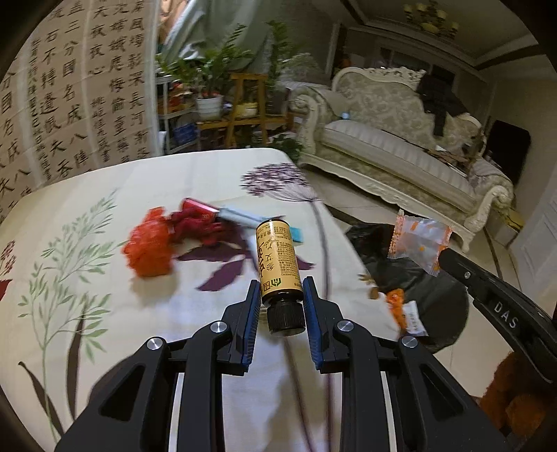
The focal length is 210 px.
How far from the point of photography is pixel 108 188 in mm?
276

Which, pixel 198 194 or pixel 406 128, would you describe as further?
pixel 406 128

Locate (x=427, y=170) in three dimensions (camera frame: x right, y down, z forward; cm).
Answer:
(97.9, -42.5, 113.8)

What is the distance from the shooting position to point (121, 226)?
8.68 inches

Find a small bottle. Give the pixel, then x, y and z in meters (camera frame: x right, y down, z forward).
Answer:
[279,259], at (-0.001, 0.014, 0.119)

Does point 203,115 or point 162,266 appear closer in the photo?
point 162,266

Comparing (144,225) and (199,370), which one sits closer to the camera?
(199,370)

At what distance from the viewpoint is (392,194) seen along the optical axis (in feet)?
4.55

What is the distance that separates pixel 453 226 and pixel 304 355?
1.67 m

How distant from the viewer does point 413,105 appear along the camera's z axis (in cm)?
139.8

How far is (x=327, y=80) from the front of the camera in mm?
3242

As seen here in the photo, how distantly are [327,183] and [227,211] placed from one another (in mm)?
1502

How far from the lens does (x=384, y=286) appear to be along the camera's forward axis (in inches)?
14.32

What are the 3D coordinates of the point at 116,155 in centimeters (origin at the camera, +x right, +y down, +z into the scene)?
(-74.8, -35.6, 71.0)

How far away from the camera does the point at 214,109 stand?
98.0cm

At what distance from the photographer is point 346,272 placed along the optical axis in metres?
0.21

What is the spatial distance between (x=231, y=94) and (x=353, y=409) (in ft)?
4.62

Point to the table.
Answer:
(104, 313)

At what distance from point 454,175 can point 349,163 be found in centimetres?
80.1
